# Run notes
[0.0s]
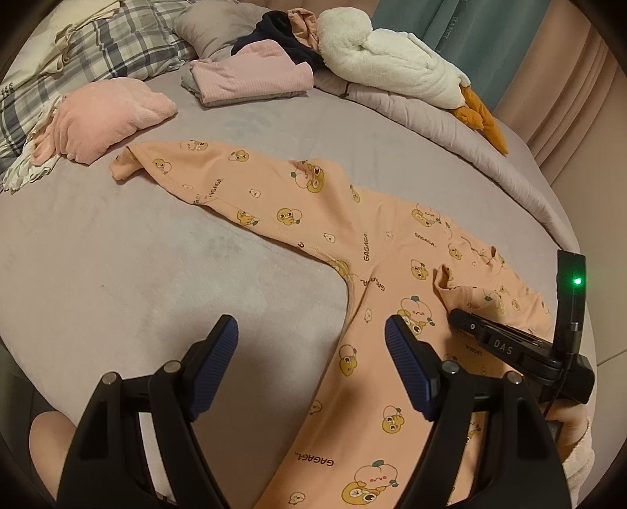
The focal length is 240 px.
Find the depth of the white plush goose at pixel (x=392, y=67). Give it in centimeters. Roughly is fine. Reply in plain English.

41 cm from the camera.

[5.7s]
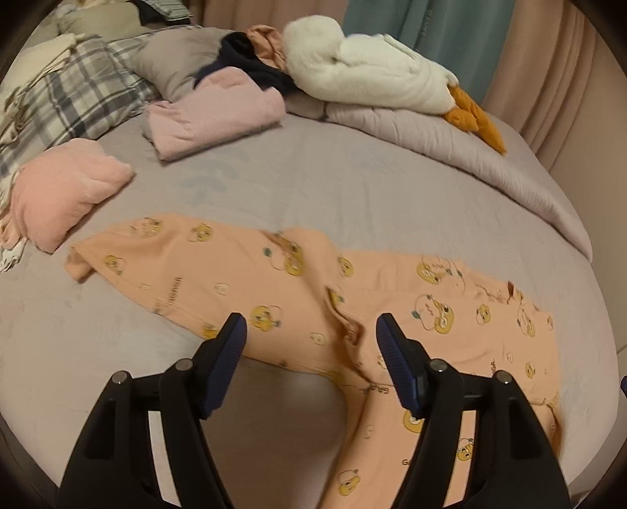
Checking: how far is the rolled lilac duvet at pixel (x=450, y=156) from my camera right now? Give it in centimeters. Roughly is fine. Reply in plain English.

Depth: 45 cm.

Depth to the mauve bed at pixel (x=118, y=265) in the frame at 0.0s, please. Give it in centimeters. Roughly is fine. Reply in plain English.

The mauve bed at pixel (x=118, y=265) in the frame at 0.0s sits about 16 cm away.

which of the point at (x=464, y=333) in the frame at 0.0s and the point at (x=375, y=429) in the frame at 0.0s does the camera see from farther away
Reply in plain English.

It would be the point at (x=464, y=333) in the frame at 0.0s.

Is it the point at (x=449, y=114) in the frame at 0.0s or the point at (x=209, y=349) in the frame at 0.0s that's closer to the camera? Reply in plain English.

That would be the point at (x=209, y=349) in the frame at 0.0s.

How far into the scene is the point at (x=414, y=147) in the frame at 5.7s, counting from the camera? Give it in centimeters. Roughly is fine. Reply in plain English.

47 cm from the camera.

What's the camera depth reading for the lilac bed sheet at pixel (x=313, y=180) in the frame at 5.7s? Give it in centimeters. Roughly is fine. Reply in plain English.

I'd say 33 cm.

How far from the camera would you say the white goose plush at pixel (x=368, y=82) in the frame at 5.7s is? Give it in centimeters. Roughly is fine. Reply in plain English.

I'd estimate 39 cm.

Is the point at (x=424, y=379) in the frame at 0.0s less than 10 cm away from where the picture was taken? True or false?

true

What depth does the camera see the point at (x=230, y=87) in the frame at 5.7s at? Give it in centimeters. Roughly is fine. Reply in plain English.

I'd say 37 cm.

